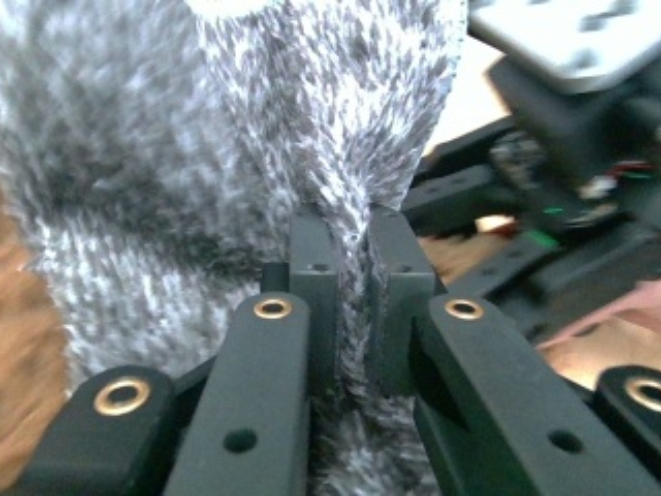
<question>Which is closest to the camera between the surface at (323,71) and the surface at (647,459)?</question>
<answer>The surface at (647,459).</answer>
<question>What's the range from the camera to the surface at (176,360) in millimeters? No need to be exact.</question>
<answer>Approx. 111 mm.</answer>
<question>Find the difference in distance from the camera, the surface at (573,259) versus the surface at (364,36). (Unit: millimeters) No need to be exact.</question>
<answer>Approx. 39 mm.</answer>
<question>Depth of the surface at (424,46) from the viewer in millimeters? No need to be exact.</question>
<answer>Approx. 102 mm.</answer>
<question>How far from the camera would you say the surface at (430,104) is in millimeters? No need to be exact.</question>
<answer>Approx. 107 mm.</answer>
